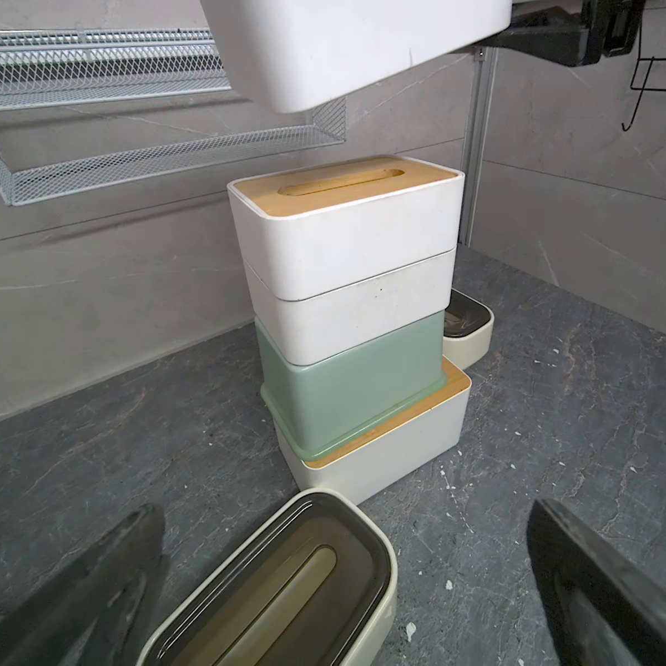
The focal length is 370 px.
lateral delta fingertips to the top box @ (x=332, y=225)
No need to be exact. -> left: 1 centimetre
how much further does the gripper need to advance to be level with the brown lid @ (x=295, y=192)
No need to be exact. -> 24 centimetres
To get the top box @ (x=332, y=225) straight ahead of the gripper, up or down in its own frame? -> up
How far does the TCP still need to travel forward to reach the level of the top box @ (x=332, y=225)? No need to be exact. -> 19 centimetres
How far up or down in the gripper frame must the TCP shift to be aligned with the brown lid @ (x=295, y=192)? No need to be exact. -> up: 4 centimetres
